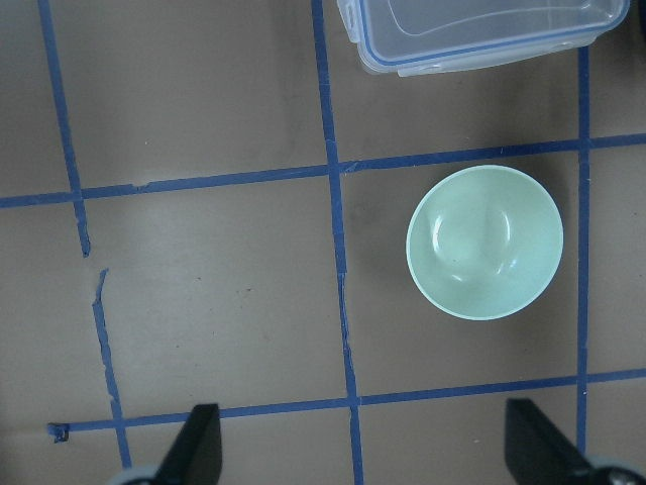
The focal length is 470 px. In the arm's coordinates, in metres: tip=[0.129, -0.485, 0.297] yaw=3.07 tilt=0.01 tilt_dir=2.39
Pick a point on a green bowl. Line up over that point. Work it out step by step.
Green bowl: at (486, 234)
Spot straight below the gripper: (336, 265)
Offset right in the image ≈ 0.145 m
Offset up in the image ≈ 0.026 m
Image right, in the arm's axes = (cos(yaw), sin(yaw)) = (cos(3.07), sin(3.07)) = (-0.997, 0.072)
Image up, in the arm's axes = (-sin(yaw), cos(yaw)) = (-0.072, -0.997)
Move = offset right * image right + offset up * image up = 0.145 * (-0.997, 0.072) + 0.026 * (-0.072, -0.997) = (-0.146, -0.015) m
Target = tip + move = (0.129, -0.485) + (-0.146, -0.015) = (-0.017, -0.500) m
Distance to move = sqrt((-0.146)^2 + (-0.015)^2) = 0.147 m
Lined up before the move (within 0.02 m)? 0.147 >= 0.02, so no
